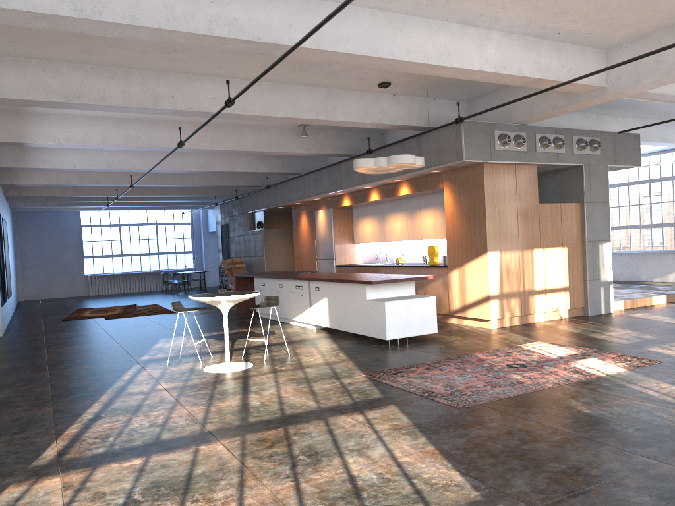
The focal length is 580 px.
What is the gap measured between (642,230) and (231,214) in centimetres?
1301

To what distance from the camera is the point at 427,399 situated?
5.45 meters

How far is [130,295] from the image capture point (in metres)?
23.3

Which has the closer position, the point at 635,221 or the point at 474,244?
the point at 474,244

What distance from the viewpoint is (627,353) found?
23.2 feet

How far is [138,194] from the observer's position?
18.6 metres

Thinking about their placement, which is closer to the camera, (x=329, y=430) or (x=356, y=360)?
(x=329, y=430)

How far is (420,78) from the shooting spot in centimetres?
889

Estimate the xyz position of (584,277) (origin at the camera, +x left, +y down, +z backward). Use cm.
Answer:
(-402, 22, -1056)

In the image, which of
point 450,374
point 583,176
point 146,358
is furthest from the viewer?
point 583,176

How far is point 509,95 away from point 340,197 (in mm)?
5311

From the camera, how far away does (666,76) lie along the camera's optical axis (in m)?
7.25

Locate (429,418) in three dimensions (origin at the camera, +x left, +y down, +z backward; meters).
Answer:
(-0.56, 1.27, -4.85)

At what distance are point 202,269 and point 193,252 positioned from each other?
0.88 meters

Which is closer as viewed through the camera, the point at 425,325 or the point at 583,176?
the point at 425,325

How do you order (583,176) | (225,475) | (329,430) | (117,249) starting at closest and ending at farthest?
(225,475) → (329,430) → (583,176) → (117,249)

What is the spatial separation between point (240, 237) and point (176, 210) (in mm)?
8773

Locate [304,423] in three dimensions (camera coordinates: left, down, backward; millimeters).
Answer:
(480, 1324, -4883)

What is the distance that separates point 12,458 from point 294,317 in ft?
23.1

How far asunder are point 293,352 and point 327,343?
0.80 meters

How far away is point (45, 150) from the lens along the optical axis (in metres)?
12.3

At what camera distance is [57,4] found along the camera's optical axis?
474 cm

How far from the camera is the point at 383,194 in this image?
1217 centimetres
